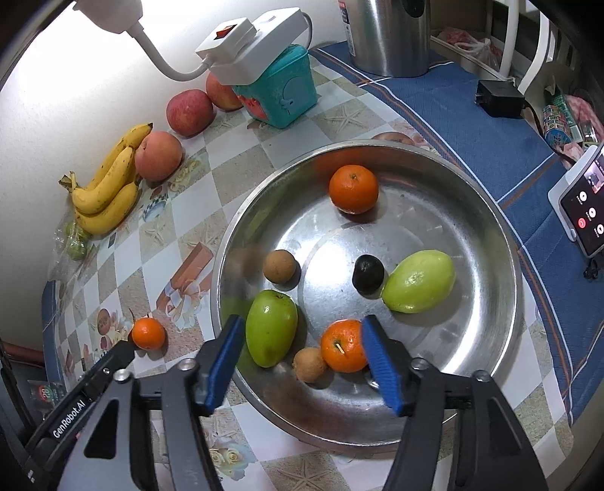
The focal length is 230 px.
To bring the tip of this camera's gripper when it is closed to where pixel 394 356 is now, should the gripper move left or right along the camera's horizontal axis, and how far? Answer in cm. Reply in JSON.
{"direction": "right", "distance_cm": 3.5}

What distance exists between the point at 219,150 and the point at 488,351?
13.57 inches

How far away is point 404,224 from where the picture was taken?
177 millimetres

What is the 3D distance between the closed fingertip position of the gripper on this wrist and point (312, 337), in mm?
51

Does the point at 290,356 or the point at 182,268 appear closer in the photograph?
the point at 290,356

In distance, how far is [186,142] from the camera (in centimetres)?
29.5

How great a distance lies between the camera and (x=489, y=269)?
0.135 metres

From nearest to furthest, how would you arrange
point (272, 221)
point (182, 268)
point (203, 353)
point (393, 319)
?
1. point (203, 353)
2. point (393, 319)
3. point (272, 221)
4. point (182, 268)

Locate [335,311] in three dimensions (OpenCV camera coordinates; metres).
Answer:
(0.027, 0.039, 0.174)

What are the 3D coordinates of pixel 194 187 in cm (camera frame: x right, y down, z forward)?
(-13.0, -8.9, 25.1)

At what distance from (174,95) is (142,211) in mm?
208

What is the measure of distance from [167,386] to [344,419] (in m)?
0.129

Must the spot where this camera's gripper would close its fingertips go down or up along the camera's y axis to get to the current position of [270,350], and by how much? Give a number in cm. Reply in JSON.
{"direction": "down", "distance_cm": 2.5}

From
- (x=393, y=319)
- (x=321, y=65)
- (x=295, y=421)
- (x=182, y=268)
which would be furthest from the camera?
(x=321, y=65)

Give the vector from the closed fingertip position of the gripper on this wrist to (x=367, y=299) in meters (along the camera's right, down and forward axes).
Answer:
(0.050, -0.006, 0.041)

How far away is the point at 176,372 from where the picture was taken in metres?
0.067

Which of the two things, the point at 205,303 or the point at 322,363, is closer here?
the point at 322,363

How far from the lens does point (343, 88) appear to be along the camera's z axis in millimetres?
242

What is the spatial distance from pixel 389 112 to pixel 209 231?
0.240m

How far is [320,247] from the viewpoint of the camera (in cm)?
19.1

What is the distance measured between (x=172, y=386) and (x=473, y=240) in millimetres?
210

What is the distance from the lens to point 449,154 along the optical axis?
18.1cm

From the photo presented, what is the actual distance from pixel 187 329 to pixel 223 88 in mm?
306

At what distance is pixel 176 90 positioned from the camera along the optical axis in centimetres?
26.9

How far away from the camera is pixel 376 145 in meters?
0.167

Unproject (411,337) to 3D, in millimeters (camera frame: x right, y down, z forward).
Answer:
(83, 58, 153)

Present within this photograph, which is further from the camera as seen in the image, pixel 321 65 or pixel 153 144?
pixel 321 65
